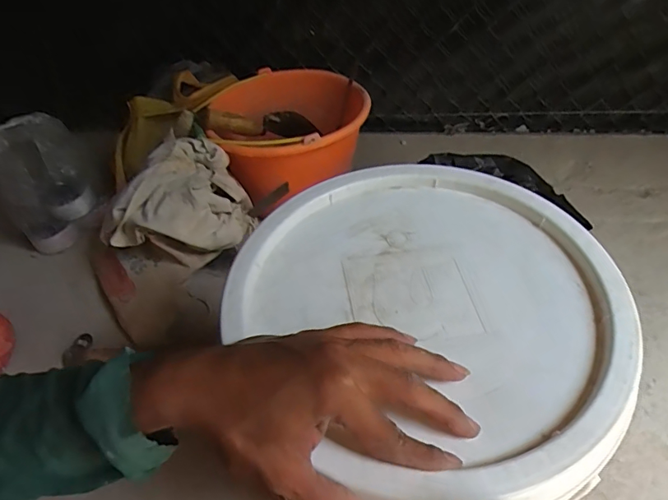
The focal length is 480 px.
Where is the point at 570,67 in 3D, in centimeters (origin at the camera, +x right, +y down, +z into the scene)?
(55.2, -42.8, 113.0)

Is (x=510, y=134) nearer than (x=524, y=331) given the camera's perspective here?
No

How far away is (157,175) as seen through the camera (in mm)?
777

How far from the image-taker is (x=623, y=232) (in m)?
0.900

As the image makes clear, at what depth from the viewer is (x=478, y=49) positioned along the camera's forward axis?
1.095m

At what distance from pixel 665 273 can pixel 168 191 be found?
852 mm

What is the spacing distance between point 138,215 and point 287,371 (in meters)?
0.562

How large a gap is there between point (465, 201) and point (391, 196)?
68 mm

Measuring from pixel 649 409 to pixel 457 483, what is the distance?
0.558 metres

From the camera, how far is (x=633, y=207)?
3.142ft

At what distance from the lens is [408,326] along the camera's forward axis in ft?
1.202

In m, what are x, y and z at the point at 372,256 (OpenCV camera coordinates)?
(0.033, 0.006, 0.411)

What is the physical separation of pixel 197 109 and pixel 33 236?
38.0cm

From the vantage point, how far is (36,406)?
31.1 centimetres

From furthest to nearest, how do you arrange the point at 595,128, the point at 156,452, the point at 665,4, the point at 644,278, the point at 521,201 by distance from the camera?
the point at 595,128, the point at 665,4, the point at 644,278, the point at 521,201, the point at 156,452

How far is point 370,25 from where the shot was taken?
1175 mm

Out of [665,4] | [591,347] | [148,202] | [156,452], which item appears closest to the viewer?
[156,452]

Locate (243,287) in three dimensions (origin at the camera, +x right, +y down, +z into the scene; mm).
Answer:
(-72, 30, 384)

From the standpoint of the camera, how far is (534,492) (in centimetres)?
27.1

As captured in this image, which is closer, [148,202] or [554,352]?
[554,352]

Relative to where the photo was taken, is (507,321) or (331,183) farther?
(331,183)

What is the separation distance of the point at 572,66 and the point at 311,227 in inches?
39.09

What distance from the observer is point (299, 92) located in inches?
38.69
